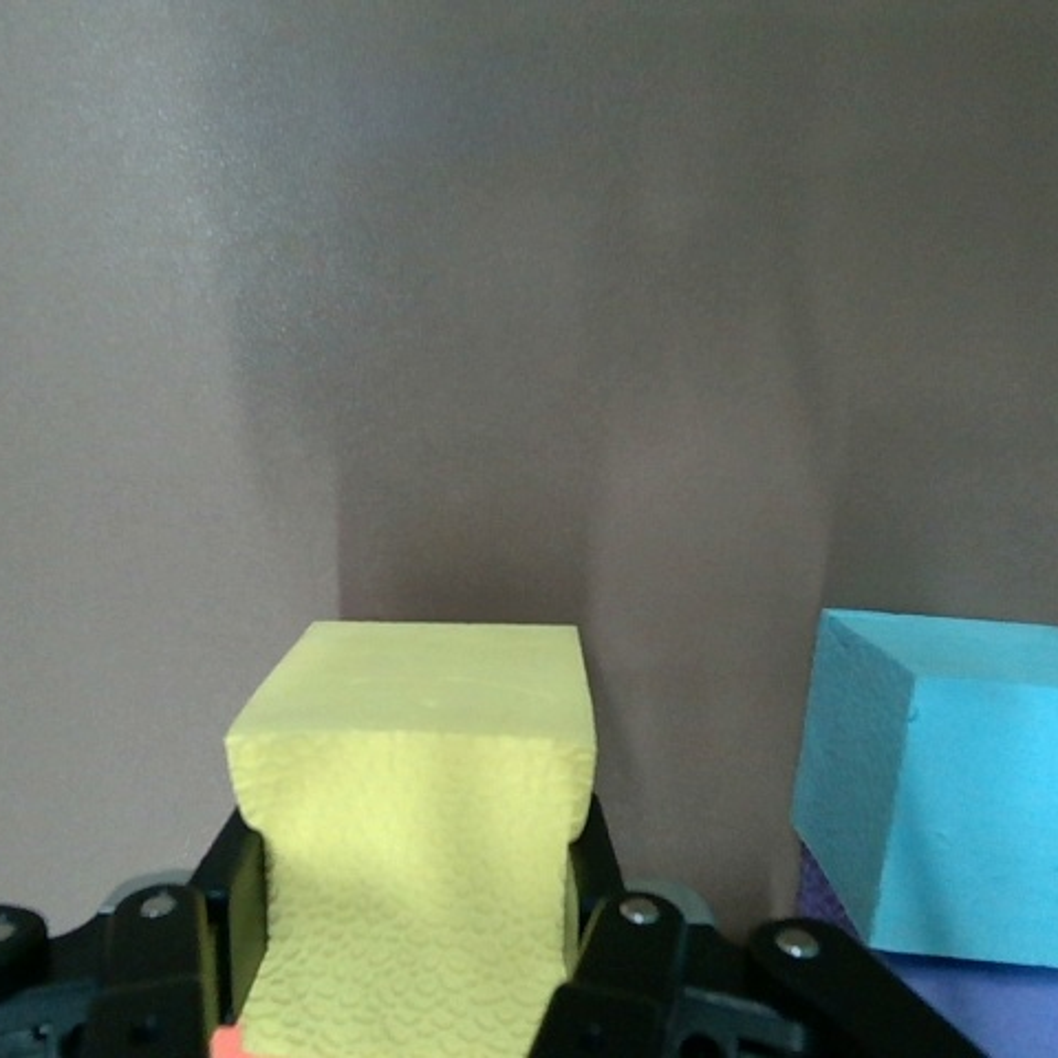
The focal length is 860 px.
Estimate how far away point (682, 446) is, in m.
0.210
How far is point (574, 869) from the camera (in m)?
0.132
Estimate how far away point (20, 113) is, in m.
0.194
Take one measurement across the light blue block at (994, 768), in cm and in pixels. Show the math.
True size ≈ 7.8 cm
Edge pixels: (974, 959), (1010, 624)
Size in pixels = √((1010 - 974)² + (959 - 624)²) = 337 px
